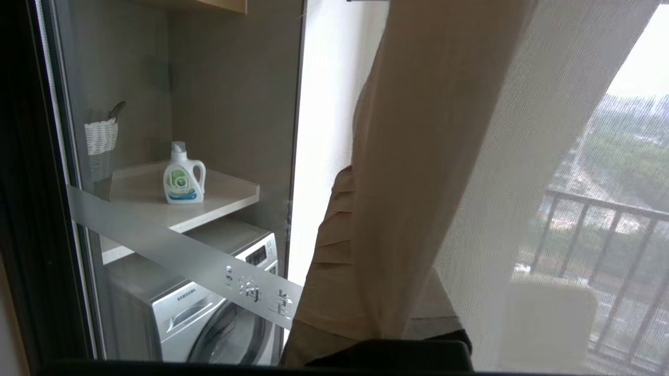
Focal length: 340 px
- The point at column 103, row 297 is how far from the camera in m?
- Maybe 0.660 m.
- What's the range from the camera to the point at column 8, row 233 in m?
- Looks like 0.581 m.
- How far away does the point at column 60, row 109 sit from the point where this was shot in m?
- About 0.521 m.
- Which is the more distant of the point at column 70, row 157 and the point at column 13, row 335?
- The point at column 13, row 335 is farther.
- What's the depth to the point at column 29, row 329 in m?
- The point at column 29, row 329 sits about 0.639 m away.
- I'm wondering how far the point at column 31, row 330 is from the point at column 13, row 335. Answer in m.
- Somewhere around 0.031 m.
